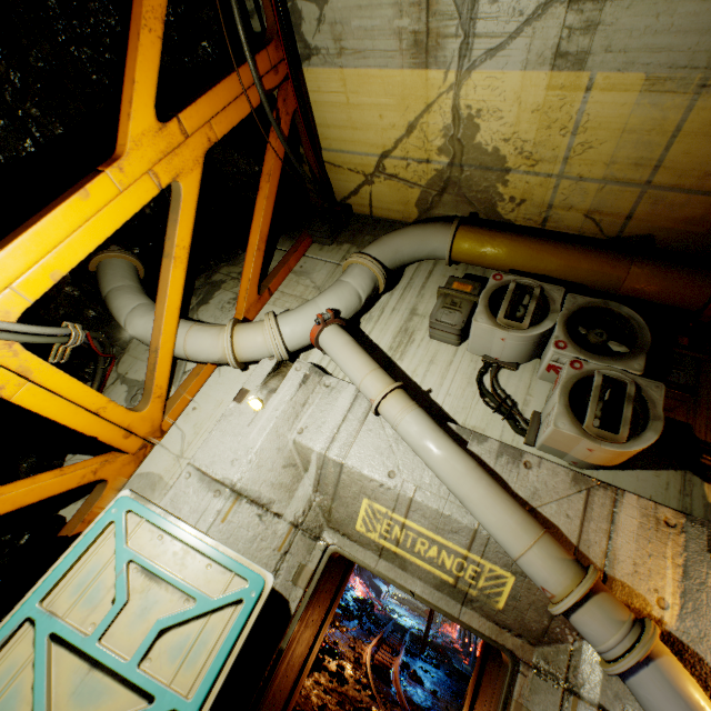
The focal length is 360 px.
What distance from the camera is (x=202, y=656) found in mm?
2732

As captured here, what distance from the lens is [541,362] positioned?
157 inches

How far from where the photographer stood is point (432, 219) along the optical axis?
557 centimetres

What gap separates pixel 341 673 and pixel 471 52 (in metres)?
10.6

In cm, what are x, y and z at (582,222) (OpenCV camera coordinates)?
(290, -170, 454)

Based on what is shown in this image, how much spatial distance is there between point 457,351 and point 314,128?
3.87 metres

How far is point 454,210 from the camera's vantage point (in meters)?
5.26

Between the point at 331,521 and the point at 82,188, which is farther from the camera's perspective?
the point at 331,521

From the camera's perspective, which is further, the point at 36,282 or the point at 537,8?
the point at 537,8

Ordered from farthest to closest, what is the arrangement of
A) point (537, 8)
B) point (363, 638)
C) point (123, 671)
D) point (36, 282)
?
point (363, 638) → point (537, 8) → point (36, 282) → point (123, 671)

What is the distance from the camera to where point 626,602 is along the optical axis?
8.94ft

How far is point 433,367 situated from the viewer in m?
4.40

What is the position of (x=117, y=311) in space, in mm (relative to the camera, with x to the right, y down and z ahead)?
(-2990, -551, 4461)

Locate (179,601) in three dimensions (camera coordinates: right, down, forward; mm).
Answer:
(-1429, 1997, 2885)

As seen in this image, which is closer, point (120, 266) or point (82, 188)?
point (82, 188)

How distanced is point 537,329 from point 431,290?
1.69 m

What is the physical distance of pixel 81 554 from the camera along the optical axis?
2857mm

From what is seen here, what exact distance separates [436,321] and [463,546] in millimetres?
2391

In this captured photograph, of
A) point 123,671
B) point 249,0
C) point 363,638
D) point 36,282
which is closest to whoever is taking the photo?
point 123,671

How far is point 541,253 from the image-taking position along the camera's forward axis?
14.0 ft

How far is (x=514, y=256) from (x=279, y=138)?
334 centimetres

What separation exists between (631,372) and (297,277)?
445 cm

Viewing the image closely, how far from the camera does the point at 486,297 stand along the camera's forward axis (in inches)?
160
